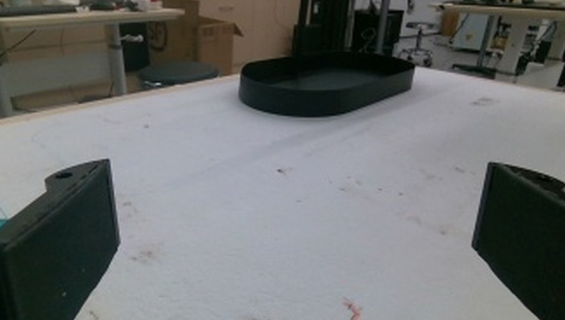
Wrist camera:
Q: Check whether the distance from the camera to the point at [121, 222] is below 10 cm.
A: no
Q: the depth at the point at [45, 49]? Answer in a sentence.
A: The camera is separated from the point at [45, 49] by 199 cm.
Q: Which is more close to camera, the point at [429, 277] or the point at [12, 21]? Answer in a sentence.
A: Depth-wise, of the point at [429, 277] and the point at [12, 21], the nearer is the point at [429, 277].
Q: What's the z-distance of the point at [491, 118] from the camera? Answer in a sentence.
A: The camera sees the point at [491, 118] at a depth of 44 cm.
